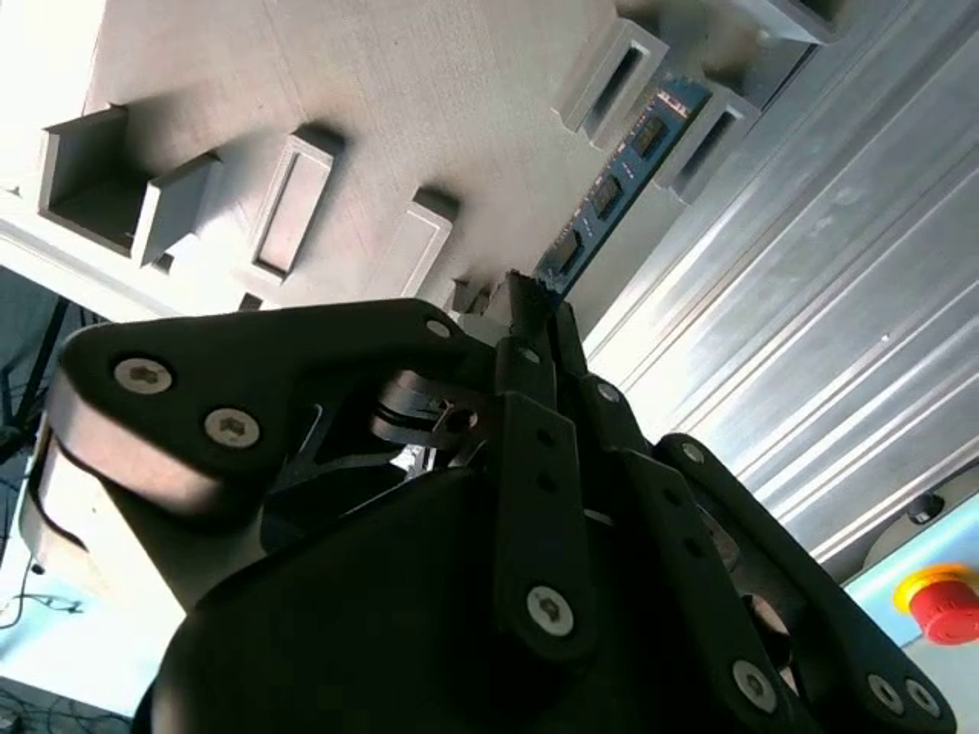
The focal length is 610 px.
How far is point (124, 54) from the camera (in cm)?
20.4
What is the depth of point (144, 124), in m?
0.22
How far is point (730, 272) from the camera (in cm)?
24.1
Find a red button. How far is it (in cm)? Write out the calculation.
Position in the image: (946, 604)
Edges: (944, 581), (944, 644)
Apparent size = 644 − 581 = 63 px
Actual size ≈ 2.7 cm
Distance = focal length × actual size / apparent size = 610 × 2.7 / 63 = 26.1 cm
